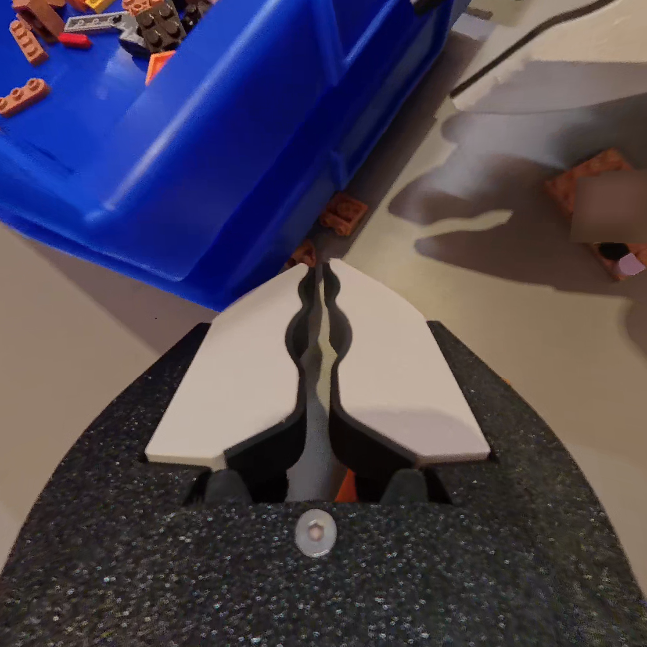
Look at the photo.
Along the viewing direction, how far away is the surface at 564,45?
0.067 meters
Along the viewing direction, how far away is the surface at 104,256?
0.078 meters
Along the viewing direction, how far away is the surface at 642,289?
0.140 meters
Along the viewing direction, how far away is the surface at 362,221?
0.160 meters
